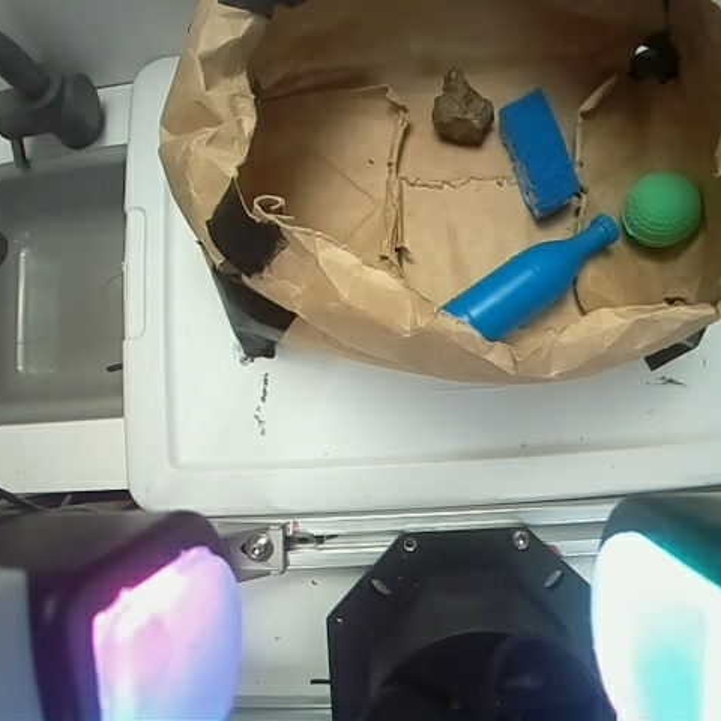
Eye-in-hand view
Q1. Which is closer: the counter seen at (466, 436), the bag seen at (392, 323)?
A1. bag

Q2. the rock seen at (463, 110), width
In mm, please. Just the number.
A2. 36

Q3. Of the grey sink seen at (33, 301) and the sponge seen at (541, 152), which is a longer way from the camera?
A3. grey sink

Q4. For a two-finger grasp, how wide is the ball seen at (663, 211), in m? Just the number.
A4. 0.041

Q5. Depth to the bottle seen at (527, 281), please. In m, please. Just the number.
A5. 0.258

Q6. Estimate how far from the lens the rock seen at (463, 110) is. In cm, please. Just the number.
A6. 27.4

